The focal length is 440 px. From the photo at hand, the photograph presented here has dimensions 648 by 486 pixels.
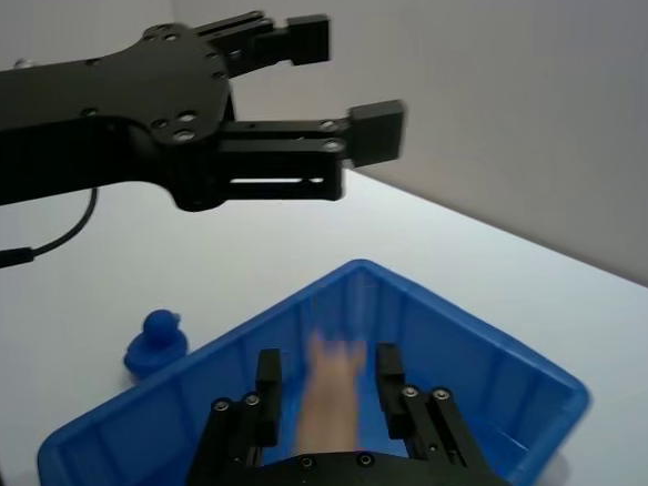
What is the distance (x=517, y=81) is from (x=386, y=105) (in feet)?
1.21

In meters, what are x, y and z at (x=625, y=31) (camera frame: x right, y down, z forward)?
(0.249, -0.175, 0.367)

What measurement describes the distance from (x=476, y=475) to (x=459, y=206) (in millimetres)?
472

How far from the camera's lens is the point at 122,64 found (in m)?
0.15

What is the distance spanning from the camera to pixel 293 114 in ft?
2.29

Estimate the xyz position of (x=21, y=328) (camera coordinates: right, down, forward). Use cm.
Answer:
(-28.0, 8.0, 39.3)

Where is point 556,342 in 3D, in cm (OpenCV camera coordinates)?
(19.5, 8.3, 36.5)

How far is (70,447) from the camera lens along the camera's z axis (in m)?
0.22

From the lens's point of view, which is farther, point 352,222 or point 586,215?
point 352,222

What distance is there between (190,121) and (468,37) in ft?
1.39

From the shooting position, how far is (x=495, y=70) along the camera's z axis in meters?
0.45

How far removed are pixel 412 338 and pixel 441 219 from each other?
240 millimetres

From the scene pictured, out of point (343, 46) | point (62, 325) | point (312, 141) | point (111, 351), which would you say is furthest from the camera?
point (343, 46)

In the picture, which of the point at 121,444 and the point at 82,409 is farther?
the point at 82,409

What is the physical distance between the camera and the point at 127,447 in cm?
24.4

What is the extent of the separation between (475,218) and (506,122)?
0.12 metres

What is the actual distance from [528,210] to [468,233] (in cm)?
6.8

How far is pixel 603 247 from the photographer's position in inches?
17.50

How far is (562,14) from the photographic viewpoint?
1.293 feet

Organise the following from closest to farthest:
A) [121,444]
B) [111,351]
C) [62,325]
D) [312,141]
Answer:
[312,141], [121,444], [111,351], [62,325]

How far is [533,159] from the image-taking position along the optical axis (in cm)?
46.1

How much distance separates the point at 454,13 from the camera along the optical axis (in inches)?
18.18

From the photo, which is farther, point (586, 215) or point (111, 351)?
point (586, 215)
